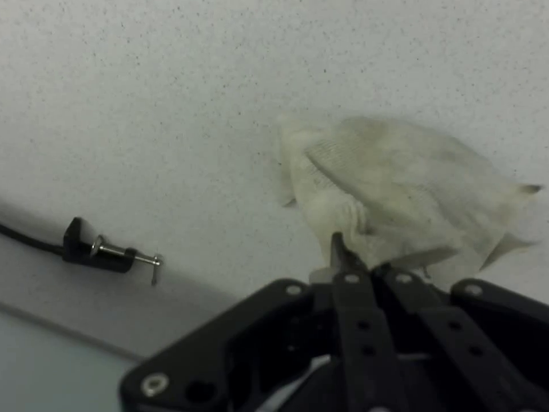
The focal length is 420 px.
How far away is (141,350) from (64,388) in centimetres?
8.7

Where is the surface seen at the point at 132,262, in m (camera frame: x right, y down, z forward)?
(-0.180, 0.072, 0.532)

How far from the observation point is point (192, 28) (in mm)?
373

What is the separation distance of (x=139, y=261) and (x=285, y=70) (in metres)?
0.305

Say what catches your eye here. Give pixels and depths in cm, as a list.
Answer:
- small screw clamp (100, 261): 52.9 cm

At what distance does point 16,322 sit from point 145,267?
15.0 centimetres

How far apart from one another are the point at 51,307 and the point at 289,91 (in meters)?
0.362

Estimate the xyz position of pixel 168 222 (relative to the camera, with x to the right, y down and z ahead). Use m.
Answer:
(-0.125, 0.019, 0.494)

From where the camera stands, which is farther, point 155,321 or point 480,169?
point 155,321

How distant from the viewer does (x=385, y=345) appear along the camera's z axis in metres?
0.091

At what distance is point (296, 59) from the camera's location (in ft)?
1.225

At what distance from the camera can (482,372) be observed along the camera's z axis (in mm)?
81

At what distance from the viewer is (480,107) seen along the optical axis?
0.374m

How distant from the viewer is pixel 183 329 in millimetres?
531

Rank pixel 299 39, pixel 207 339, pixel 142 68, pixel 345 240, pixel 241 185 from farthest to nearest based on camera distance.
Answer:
pixel 241 185, pixel 142 68, pixel 299 39, pixel 345 240, pixel 207 339

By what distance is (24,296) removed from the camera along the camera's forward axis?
1.565 ft

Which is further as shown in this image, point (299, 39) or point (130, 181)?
point (130, 181)

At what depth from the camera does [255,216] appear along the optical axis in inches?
18.54
